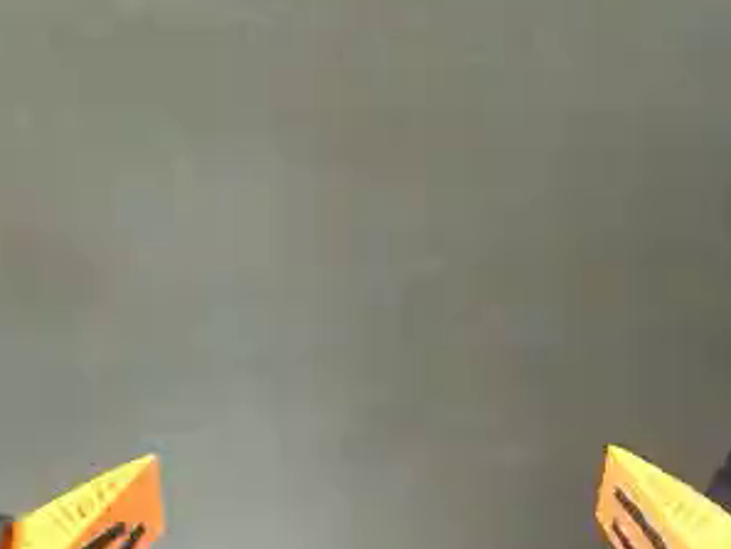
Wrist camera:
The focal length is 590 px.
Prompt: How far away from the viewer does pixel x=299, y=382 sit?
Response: Estimated at 268 mm.

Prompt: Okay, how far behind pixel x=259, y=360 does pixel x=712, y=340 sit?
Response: Approximately 167 mm.

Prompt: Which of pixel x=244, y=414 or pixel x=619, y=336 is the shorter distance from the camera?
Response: It's pixel x=244, y=414.

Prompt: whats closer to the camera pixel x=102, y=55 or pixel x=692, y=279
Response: That's pixel x=102, y=55.

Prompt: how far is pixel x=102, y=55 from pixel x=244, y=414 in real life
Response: About 157 mm.

